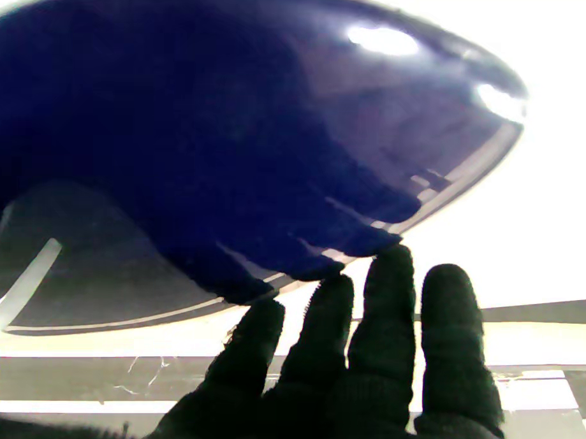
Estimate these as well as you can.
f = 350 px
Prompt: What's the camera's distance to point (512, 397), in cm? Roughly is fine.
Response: approximately 44 cm

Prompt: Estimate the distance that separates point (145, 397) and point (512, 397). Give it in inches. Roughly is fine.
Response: approximately 17 in

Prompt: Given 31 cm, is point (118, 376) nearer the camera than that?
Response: no

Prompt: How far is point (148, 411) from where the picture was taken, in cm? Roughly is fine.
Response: approximately 39 cm

